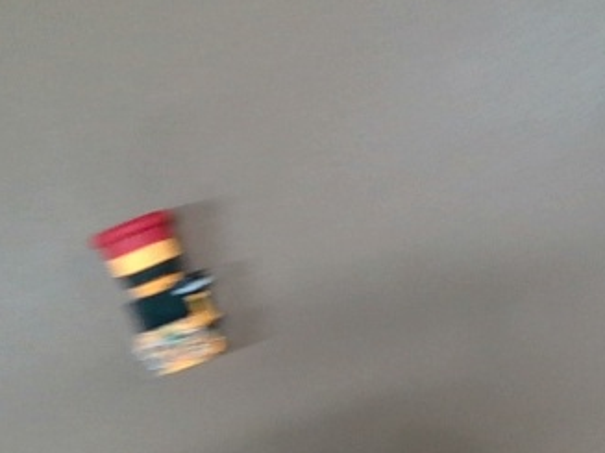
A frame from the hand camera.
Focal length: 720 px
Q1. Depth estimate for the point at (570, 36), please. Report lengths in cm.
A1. Approximately 32.4 cm.

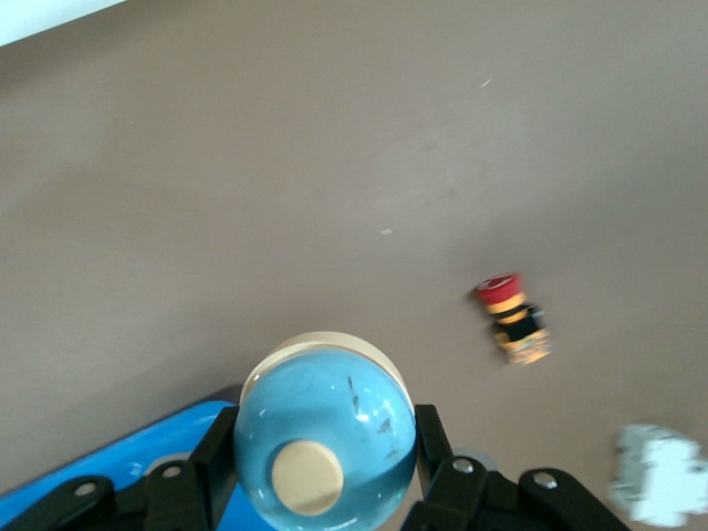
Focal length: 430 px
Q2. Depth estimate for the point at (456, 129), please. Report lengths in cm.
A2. Approximately 39.7 cm.

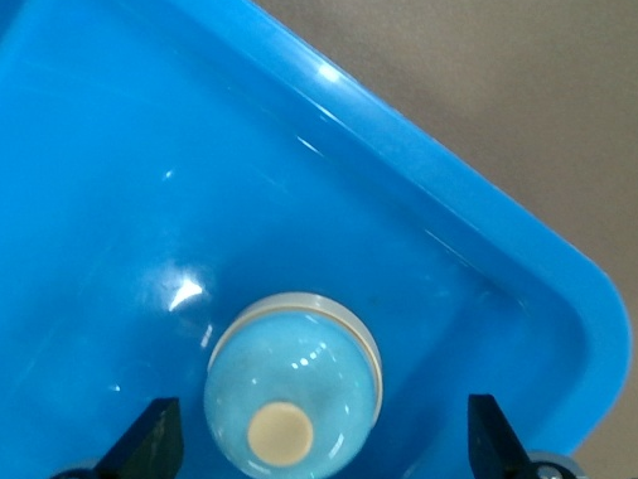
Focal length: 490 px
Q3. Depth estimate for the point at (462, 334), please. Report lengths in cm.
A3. Approximately 18.8 cm.

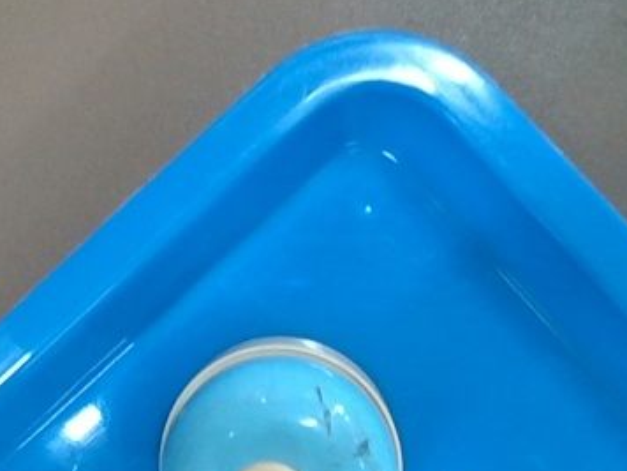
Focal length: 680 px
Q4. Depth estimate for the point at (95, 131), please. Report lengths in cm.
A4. Approximately 19.9 cm.

